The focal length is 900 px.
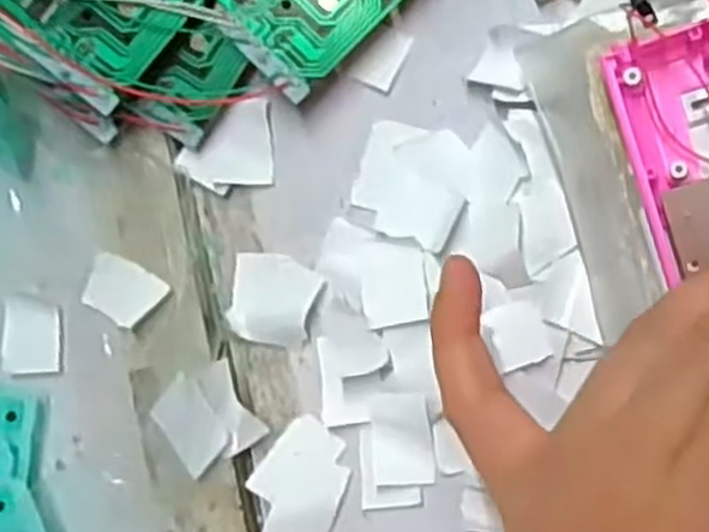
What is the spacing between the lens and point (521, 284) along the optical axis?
0.918 ft

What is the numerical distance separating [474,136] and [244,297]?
94 mm

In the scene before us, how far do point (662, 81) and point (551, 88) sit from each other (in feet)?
0.109

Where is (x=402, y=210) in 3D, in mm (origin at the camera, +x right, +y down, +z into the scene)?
(17, -18, 293)

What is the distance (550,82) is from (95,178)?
16.3 cm

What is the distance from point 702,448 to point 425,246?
0.136m

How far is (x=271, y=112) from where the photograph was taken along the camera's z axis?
31.5cm

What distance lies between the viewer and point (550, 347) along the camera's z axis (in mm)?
265

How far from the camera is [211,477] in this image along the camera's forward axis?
1.009ft

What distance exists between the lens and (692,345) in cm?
18.9

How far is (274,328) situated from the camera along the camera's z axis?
0.309 meters

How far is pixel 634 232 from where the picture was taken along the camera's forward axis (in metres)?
0.235

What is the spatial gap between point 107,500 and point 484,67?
0.622ft

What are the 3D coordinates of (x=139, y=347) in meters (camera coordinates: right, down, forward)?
(-0.069, 0.027, 0.323)

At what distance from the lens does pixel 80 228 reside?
1.094 feet

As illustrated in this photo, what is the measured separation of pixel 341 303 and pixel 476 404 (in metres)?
0.086

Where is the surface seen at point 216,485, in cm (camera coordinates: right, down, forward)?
(-4.2, 7.1, 30.8)

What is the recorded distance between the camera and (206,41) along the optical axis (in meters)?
0.308
